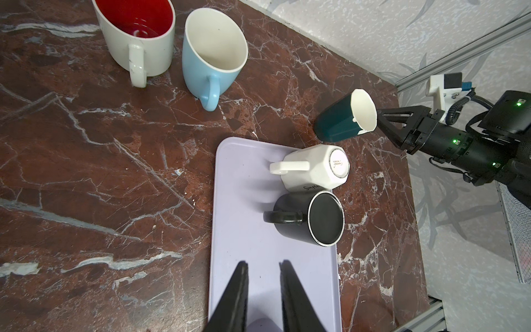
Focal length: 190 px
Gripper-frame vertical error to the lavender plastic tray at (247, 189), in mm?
down 101 millimetres
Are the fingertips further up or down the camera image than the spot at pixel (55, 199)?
down
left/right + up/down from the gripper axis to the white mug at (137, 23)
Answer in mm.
left 182 millimetres, up 139 millimetres
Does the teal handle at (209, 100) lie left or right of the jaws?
left
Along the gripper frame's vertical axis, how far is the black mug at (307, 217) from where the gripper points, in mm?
down 99 millimetres
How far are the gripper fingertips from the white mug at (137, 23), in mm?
355 millimetres
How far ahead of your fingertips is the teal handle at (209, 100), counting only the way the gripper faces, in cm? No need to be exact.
19 centimetres
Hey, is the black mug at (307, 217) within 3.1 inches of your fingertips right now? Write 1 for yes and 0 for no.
0
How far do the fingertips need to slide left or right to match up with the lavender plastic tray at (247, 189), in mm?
left 27 millimetres
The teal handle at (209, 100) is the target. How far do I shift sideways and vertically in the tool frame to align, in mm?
left 69 millimetres, up 49 millimetres
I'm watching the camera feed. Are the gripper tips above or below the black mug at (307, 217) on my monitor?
below
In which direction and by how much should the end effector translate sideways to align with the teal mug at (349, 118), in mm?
right 170 millimetres
